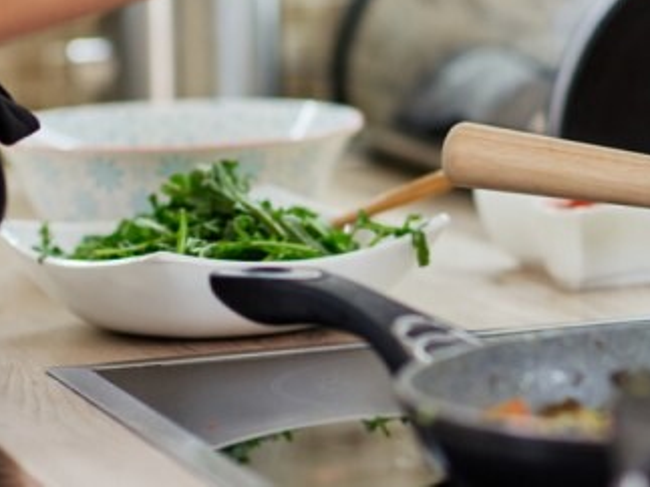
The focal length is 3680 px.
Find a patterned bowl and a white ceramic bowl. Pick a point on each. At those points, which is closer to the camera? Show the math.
Patterned bowl: at (174, 141), depth ≈ 257.8 cm
White ceramic bowl: at (180, 282), depth ≈ 209.9 cm
Depths: 209.9 < 257.8
Closer: white ceramic bowl
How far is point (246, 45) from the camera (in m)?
2.977
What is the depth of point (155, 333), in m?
2.139
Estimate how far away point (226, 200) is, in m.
2.241
